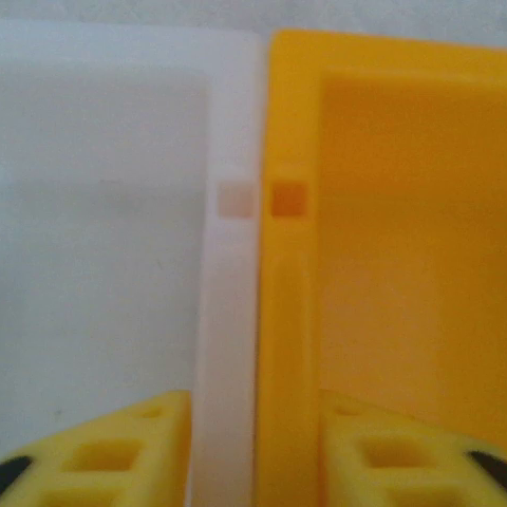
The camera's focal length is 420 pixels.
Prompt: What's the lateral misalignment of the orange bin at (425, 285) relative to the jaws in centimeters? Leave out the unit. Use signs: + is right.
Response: 6.6

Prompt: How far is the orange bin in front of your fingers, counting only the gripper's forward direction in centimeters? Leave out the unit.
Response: 6.4

